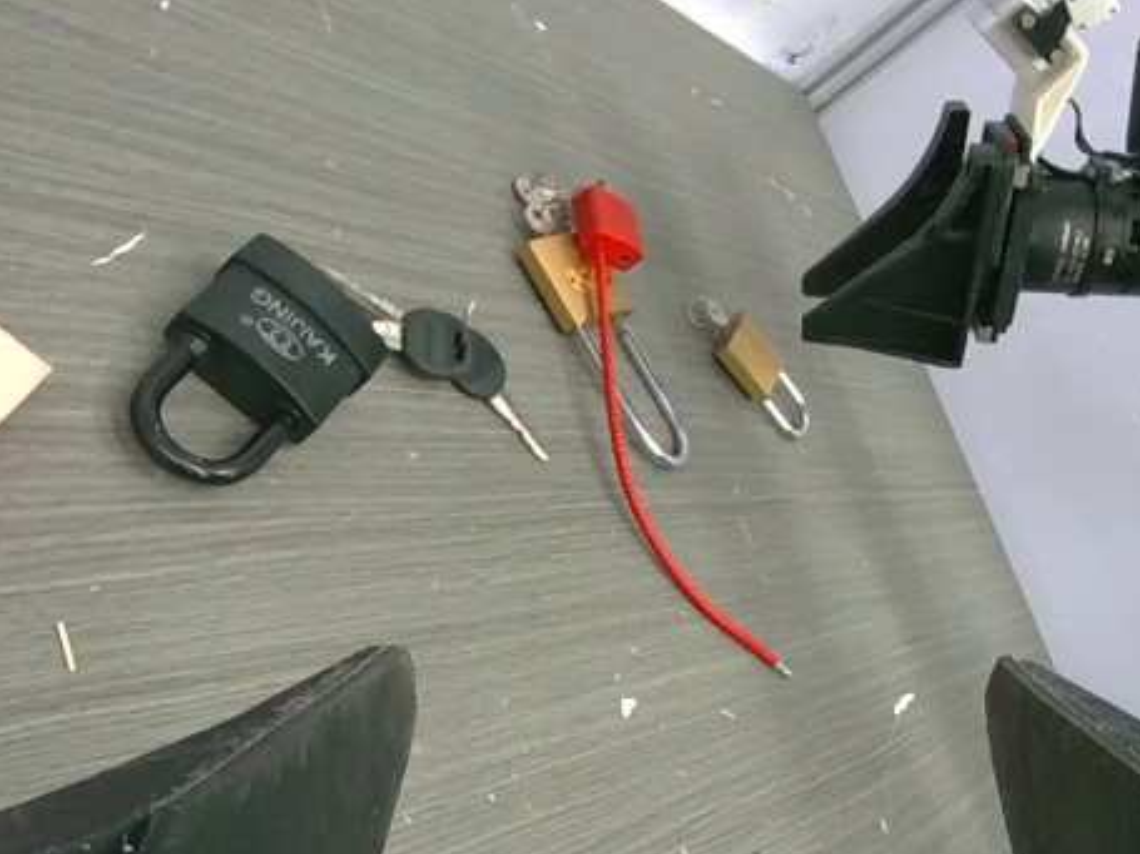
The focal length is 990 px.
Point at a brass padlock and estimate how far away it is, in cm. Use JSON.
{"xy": [742, 346], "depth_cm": 57.7}
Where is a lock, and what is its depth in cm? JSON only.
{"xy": [274, 334], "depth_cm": 31.0}
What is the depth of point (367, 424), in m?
0.36
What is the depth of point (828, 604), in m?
0.56
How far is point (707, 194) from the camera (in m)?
0.66
